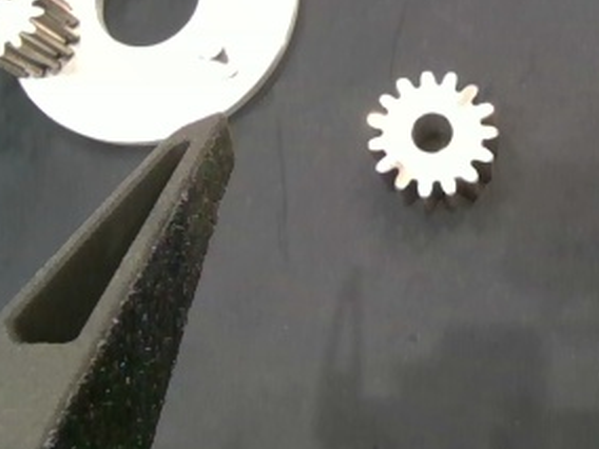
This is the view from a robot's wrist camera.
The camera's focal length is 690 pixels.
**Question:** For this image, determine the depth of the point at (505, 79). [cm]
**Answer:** 28.2 centimeters, roughly.

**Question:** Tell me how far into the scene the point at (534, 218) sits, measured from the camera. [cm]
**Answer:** It's 27.0 centimeters away.

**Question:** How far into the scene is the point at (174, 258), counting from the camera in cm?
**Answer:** 10.5 centimeters, roughly.

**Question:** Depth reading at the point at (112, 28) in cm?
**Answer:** I'd estimate 33.5 centimeters.

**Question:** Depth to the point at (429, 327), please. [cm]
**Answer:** Roughly 27.6 centimeters from the viewpoint.

